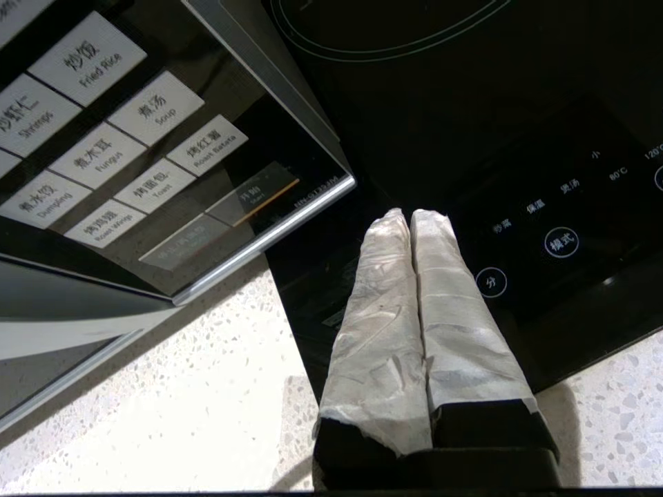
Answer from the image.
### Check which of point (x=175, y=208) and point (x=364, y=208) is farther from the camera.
point (x=364, y=208)

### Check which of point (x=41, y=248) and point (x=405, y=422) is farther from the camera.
point (x=41, y=248)

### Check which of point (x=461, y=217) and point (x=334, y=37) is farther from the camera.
point (x=334, y=37)

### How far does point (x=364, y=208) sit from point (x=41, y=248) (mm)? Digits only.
132

